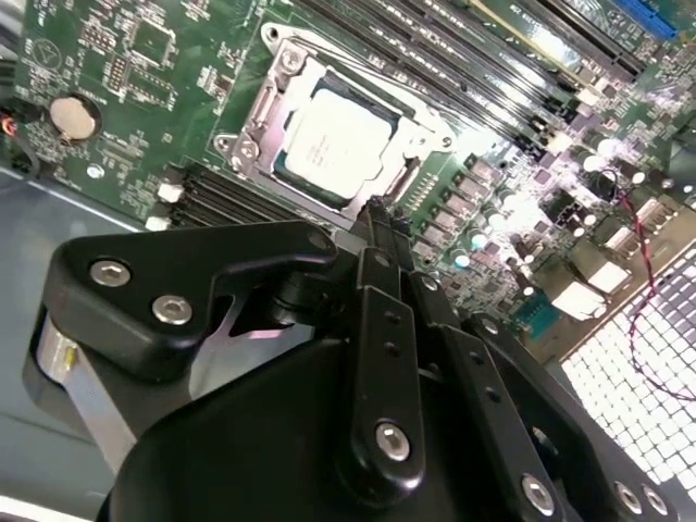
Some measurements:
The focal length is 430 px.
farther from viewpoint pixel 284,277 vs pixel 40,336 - pixel 284,277
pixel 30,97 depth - 7.9 inches
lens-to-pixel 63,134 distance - 8.1 inches
